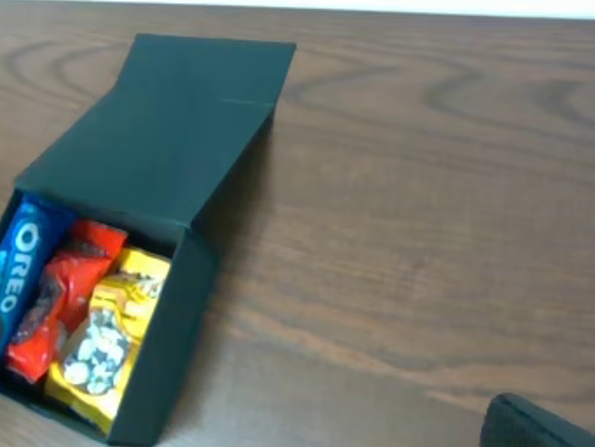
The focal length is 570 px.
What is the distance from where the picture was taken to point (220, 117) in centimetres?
56.1

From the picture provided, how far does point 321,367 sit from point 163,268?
0.518 feet

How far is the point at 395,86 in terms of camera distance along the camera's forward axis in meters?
0.557

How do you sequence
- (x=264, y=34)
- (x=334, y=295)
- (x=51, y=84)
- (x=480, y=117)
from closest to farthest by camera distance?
(x=334, y=295) < (x=480, y=117) < (x=264, y=34) < (x=51, y=84)

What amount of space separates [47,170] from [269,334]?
262 mm

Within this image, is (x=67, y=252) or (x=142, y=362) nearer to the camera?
(x=142, y=362)

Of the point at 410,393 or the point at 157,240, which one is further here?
the point at 157,240

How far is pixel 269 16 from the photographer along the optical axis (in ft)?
2.049

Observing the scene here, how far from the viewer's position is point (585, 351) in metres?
0.442

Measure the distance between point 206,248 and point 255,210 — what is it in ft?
0.232

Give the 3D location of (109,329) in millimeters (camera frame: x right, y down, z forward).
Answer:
(-162, 91, 467)

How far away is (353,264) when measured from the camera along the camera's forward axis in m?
0.500

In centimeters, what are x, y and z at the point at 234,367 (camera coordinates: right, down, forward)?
(-5.5, 12.4, 48.6)

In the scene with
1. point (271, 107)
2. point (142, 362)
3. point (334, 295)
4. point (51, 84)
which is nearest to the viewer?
point (142, 362)

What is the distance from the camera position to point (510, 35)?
0.552 metres

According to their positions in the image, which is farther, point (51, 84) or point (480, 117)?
point (51, 84)

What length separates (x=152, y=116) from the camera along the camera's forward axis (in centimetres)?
57.3

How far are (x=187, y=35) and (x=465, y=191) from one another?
0.352 metres

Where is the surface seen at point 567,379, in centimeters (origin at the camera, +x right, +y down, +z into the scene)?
(18.9, 11.1, 43.7)

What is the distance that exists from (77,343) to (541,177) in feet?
1.353

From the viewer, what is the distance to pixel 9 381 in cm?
46.9

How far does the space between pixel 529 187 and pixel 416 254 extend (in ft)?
0.340

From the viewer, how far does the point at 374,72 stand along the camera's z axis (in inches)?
22.39
